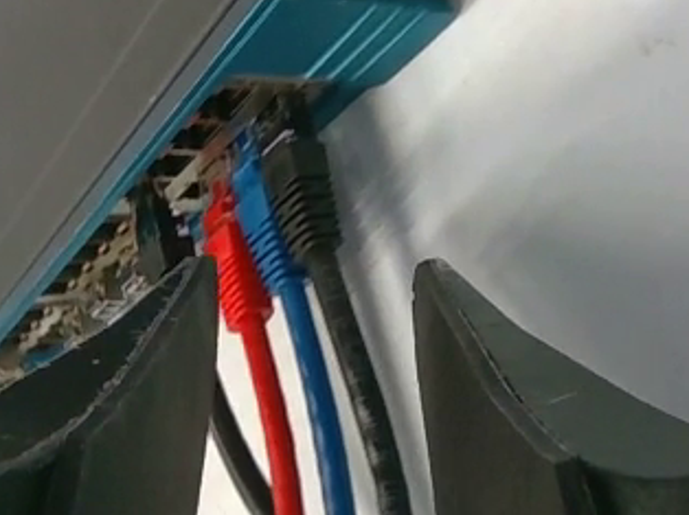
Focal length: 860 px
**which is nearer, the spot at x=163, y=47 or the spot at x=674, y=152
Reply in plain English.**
The spot at x=674, y=152 is closer to the camera.

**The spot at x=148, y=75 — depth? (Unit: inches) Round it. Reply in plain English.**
The camera is 7 inches from the spot at x=148, y=75.

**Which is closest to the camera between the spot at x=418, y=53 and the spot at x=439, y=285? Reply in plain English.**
I'd say the spot at x=439, y=285.

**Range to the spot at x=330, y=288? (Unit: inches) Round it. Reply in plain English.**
Maybe 7 inches.

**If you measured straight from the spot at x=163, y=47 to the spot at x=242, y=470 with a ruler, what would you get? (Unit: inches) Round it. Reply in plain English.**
They're about 4 inches apart.

